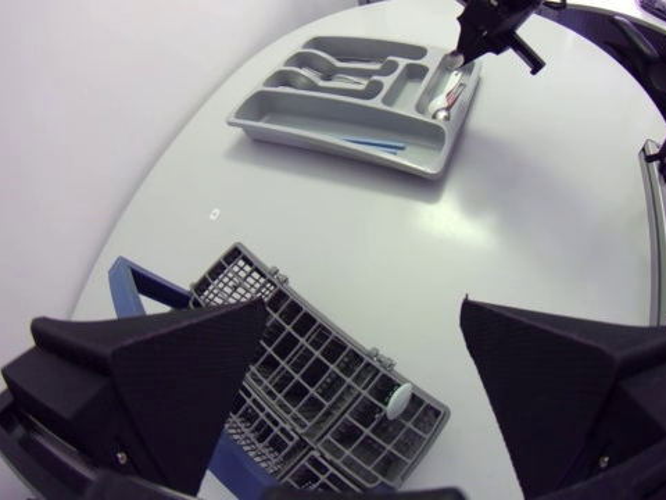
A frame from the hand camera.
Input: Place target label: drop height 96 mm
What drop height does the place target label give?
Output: The label gives a drop height of 96 mm.
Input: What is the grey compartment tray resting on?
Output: A white table
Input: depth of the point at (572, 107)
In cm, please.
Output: 36.8
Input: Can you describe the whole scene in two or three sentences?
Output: A white table with a curved edge holds a grey compartment tray with a few utensils in it. Nearer the camera is a grey gridded basket with a blue handle, and a pale rounded object pokes out of its top. Two dark gripper fingers reach in from the sides, and another dark gripper is at the top by the tray.
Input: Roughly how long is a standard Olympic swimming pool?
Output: 50 metres
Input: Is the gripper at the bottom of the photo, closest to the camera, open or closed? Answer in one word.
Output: Open
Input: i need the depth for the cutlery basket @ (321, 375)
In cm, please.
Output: 20.6
